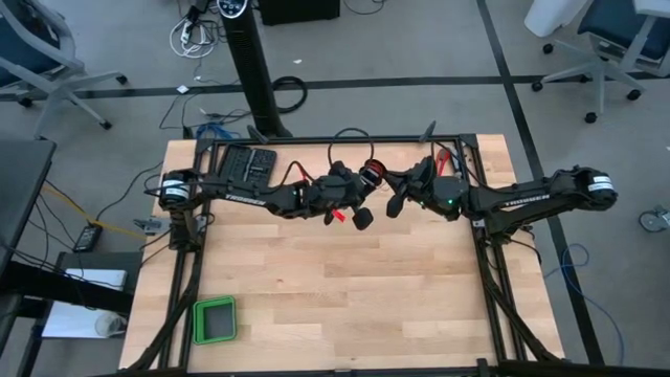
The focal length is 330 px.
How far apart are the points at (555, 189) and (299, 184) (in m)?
0.560
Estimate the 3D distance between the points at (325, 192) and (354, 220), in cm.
15.6
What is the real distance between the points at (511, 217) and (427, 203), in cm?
25.3
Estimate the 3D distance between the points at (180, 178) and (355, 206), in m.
0.413
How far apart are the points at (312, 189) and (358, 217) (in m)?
0.162
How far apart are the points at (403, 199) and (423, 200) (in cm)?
5.1
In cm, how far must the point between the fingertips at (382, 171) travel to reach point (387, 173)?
2.0
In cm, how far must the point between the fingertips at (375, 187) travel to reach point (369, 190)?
3.2
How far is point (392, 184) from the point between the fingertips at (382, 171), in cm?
4.5
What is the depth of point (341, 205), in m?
0.839
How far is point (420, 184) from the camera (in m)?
0.773
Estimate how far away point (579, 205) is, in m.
0.715
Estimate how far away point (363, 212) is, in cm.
82.3
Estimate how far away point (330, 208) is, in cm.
82.3
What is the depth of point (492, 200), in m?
0.767
